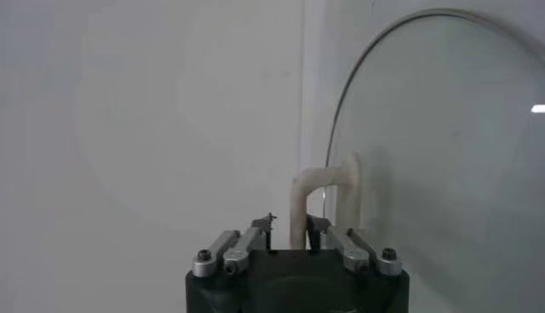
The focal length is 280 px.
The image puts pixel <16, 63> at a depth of 0.456 m.
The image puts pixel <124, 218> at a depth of 0.517 m.
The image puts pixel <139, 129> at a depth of 0.498 m.
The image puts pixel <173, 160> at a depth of 0.514 m.
